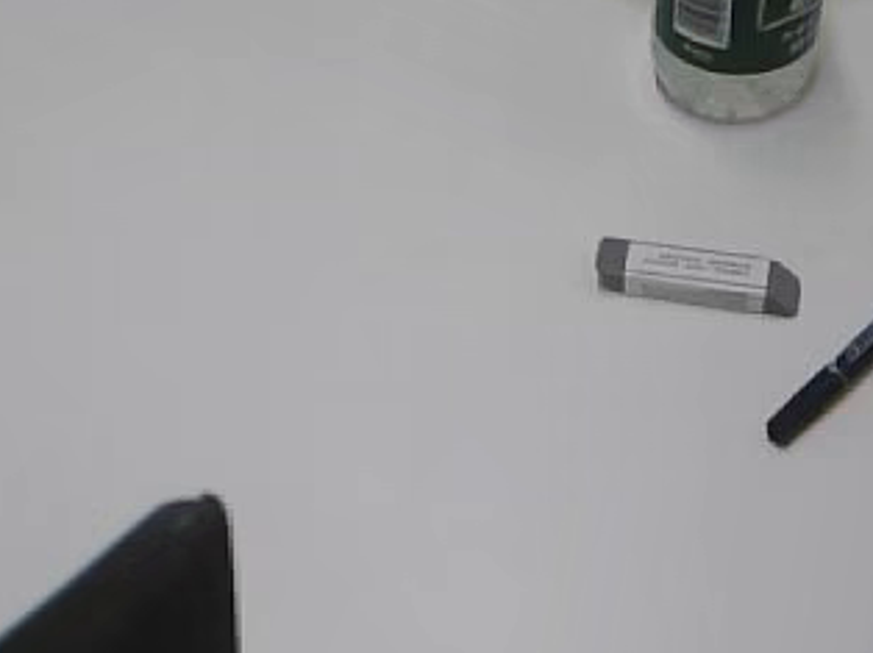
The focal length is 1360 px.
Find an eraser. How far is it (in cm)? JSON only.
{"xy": [743, 282], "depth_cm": 43.1}
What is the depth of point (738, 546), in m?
0.38
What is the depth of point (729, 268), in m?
0.43
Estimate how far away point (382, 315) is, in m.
0.44
